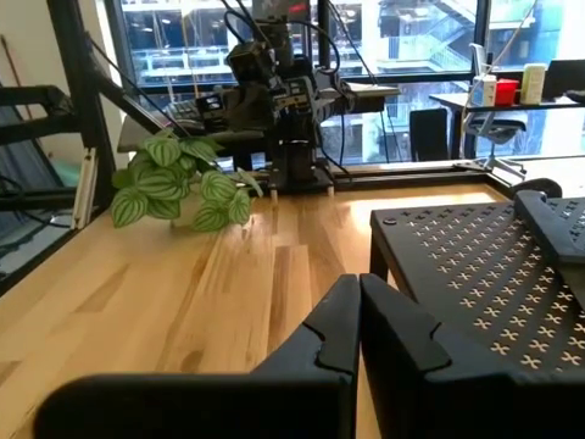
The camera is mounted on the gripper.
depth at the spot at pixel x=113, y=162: 75.7cm
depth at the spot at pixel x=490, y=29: 347.2cm
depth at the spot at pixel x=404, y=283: 20.1cm
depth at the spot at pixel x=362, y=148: 371.2cm
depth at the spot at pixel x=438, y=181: 76.9cm
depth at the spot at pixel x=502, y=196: 68.3cm
